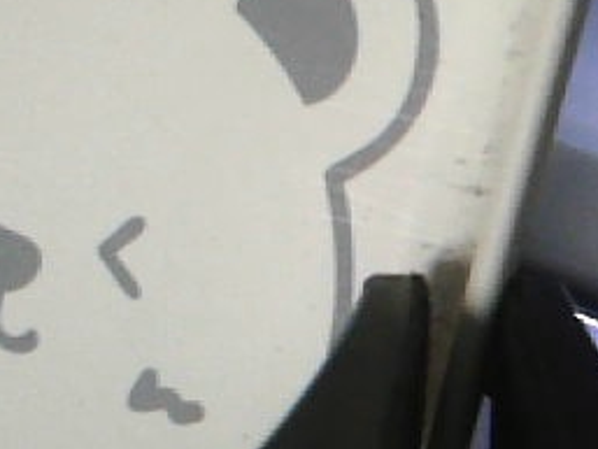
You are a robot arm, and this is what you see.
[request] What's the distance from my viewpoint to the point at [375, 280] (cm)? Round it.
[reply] around 12 centimeters
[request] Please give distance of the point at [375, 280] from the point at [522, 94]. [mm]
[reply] around 27 millimeters
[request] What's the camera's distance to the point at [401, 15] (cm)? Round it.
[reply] around 13 centimeters
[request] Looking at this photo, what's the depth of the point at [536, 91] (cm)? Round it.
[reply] around 12 centimeters
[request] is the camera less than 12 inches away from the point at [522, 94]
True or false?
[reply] true
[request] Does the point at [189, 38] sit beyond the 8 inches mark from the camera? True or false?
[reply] false
